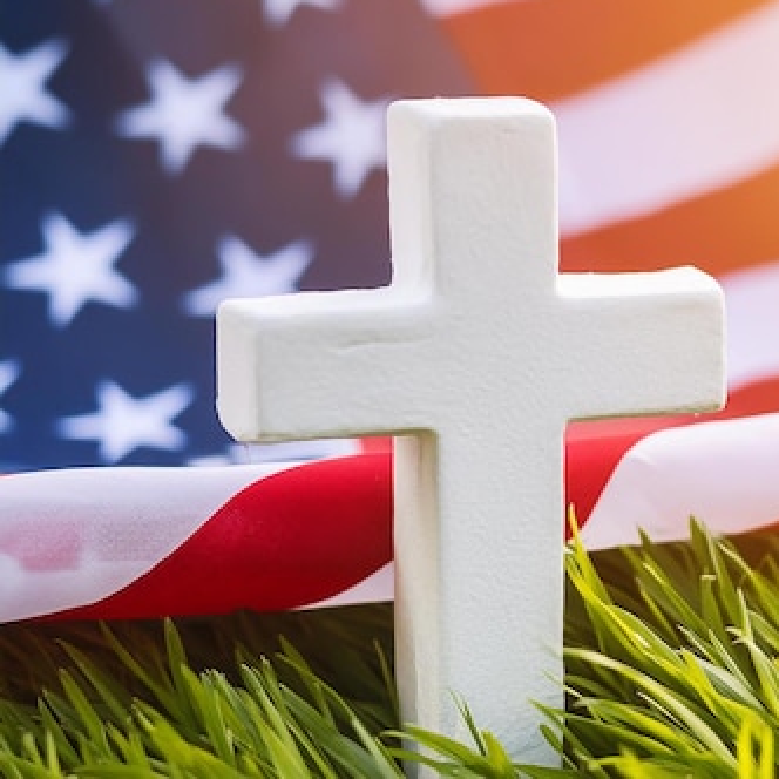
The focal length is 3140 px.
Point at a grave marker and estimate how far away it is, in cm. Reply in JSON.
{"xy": [472, 395], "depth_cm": 88.9}
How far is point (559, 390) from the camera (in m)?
0.898
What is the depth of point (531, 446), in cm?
89.7
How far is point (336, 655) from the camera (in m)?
0.985
